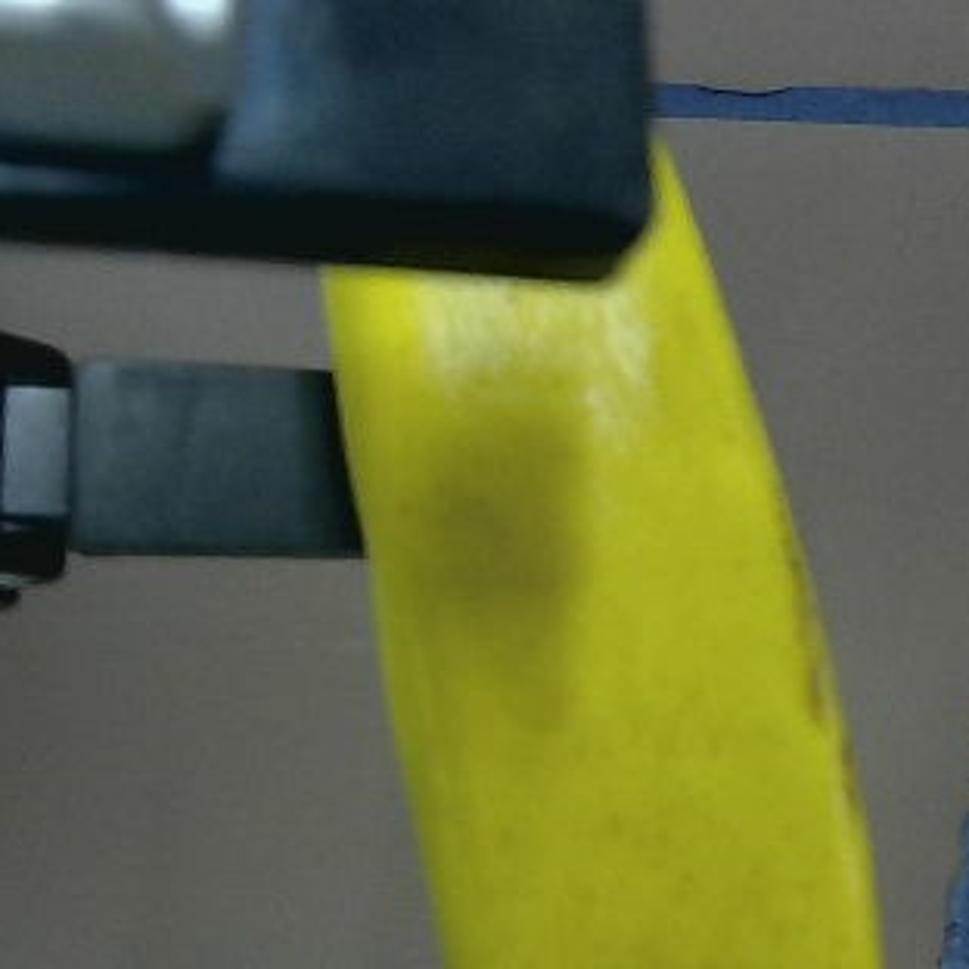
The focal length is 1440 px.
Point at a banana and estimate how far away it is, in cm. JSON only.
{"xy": [610, 678], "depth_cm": 12.0}
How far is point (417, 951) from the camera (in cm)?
40.5
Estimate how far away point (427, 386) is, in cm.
12.5
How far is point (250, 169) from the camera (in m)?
0.082
